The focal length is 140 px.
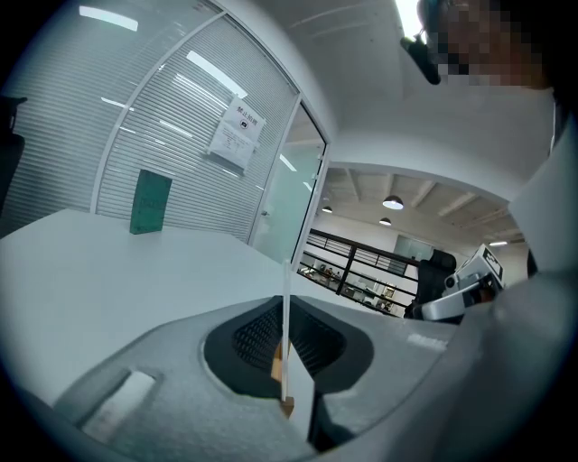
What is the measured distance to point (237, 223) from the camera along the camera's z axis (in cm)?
106.2

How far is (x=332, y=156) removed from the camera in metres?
2.020

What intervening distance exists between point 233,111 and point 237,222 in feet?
2.713

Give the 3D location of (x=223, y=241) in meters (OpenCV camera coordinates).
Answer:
(-0.365, 0.071, 0.731)

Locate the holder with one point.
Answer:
(275, 362)

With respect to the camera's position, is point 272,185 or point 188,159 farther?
point 272,185

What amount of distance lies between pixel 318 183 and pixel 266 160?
1163 mm

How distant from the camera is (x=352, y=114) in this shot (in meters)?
1.877

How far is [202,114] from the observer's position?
0.598m

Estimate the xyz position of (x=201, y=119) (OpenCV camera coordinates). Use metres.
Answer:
(-0.521, -0.667, 0.610)

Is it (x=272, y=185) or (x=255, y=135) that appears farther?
(x=272, y=185)

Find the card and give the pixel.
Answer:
(284, 325)

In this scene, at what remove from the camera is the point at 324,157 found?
6.553 ft

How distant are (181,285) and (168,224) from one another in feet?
2.005

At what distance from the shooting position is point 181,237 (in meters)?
0.542

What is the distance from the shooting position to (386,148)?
5.124ft

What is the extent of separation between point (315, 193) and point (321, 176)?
0.303m

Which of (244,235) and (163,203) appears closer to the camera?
(163,203)

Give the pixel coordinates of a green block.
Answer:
[149, 201]

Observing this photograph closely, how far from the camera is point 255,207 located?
1159 mm
